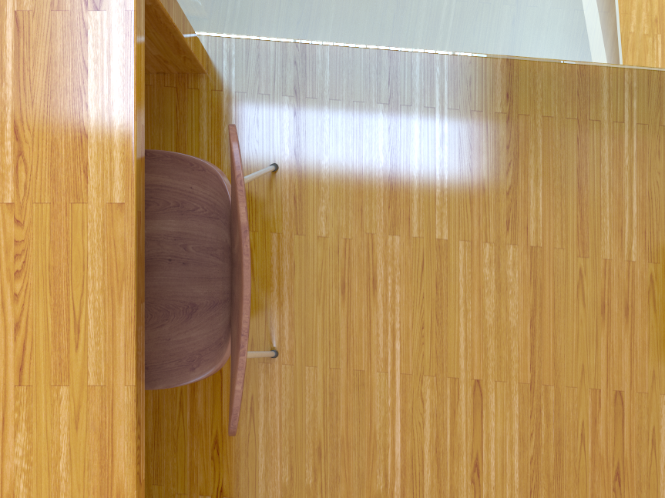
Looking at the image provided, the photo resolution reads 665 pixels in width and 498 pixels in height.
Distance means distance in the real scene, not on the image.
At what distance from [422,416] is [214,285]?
64cm

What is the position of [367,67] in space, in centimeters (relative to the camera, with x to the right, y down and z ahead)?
(8, -40, 150)

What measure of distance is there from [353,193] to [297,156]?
0.15 m

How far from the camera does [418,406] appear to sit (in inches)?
59.8

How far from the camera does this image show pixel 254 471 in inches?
59.5

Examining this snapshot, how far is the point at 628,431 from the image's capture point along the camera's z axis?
153cm

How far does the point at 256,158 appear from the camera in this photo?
1496 millimetres

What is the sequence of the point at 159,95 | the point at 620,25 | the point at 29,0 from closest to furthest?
the point at 29,0 → the point at 620,25 → the point at 159,95

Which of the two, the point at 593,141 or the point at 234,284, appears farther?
the point at 593,141

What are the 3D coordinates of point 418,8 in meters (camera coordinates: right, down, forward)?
(0.15, -0.43, 1.22)

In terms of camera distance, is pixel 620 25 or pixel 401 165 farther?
pixel 401 165

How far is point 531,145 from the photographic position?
1513 millimetres

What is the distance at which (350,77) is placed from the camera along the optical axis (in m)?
1.50

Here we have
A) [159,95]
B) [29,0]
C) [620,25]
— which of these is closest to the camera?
[29,0]

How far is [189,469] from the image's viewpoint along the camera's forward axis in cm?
151

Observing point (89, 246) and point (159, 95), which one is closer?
point (89, 246)

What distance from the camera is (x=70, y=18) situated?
88cm

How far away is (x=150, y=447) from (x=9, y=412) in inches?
25.6

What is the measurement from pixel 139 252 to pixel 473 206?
2.73 feet

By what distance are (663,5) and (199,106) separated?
91cm

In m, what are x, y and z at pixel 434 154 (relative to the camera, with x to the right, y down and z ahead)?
(0.23, -0.21, 1.51)

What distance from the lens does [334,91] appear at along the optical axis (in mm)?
1498

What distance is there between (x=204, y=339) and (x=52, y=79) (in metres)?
0.47
